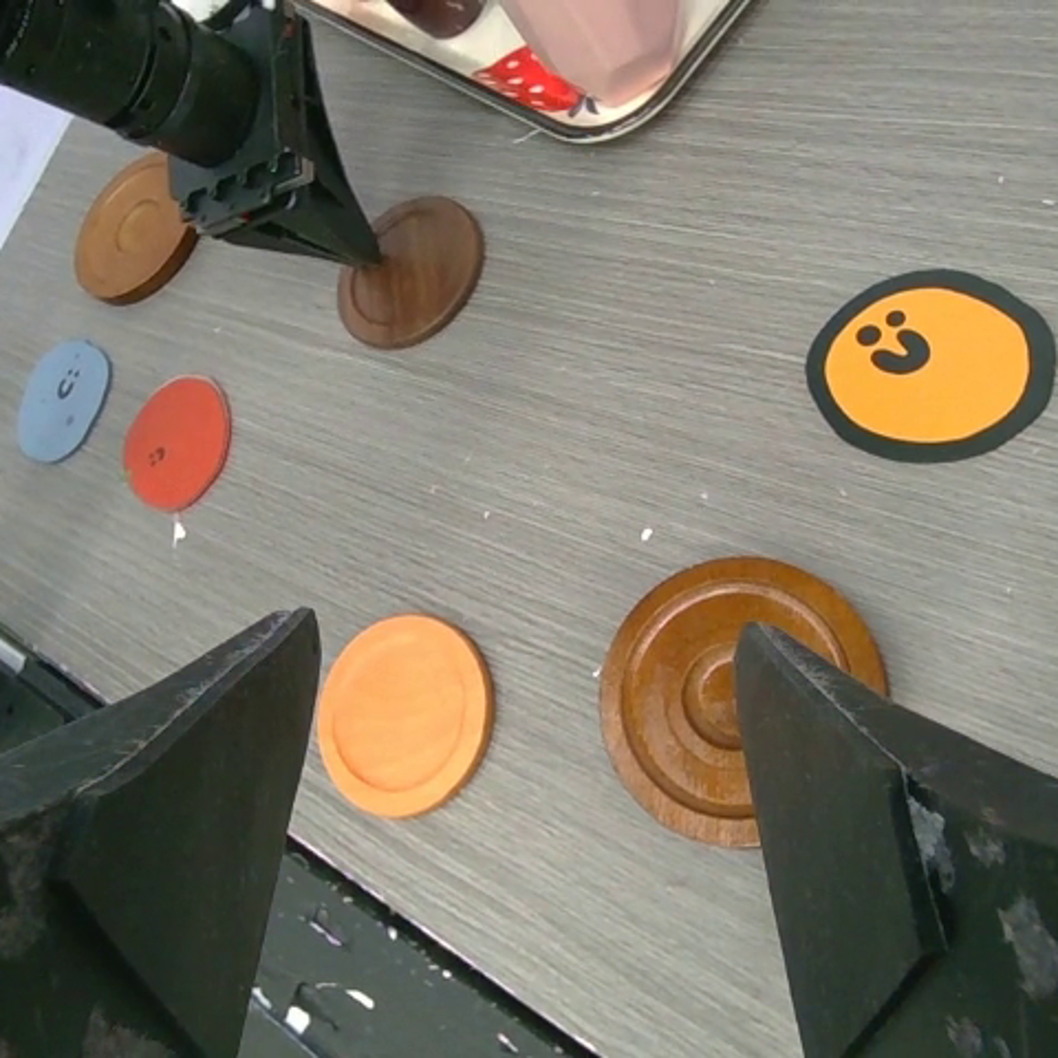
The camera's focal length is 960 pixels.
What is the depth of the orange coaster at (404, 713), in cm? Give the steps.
Real span ≈ 9.0 cm
Opposite edges: (379, 817), (429, 616)
Apparent span = √((429 − 379)² + (817 − 616)²) = 207 px
Distance = focal length × real span / apparent span = 960 × 9.0 / 207 = 41.7 cm
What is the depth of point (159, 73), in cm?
38.2
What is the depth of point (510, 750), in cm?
40.4
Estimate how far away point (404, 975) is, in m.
0.394
